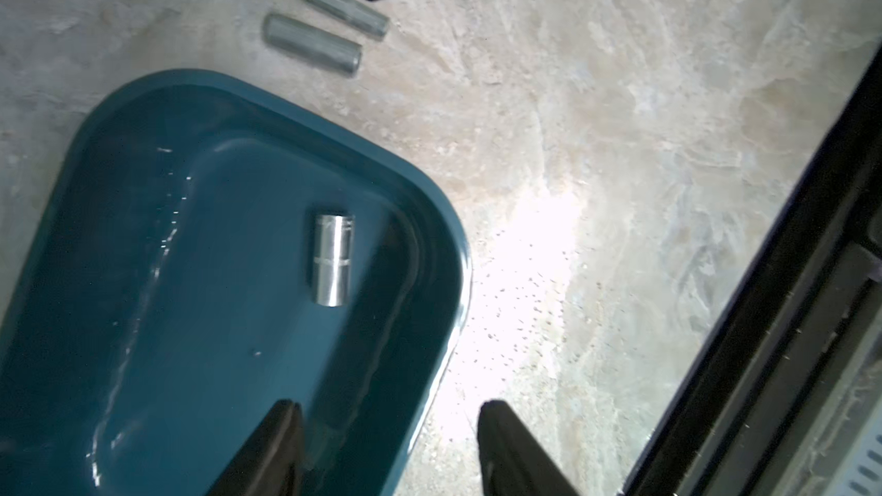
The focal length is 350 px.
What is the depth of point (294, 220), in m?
0.20
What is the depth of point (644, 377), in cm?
22.0
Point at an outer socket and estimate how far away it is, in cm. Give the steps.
Pixel: (329, 51)
Edges: (263, 25), (359, 62)
Size in the image = sqrt((359 - 263)^2 + (62 - 25)^2) = 103 px
Actual size: about 5.6 cm
Depth = focal length * actual size / size in the image = 350 * 5.6 / 103 = 19.0 cm
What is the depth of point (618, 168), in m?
0.21
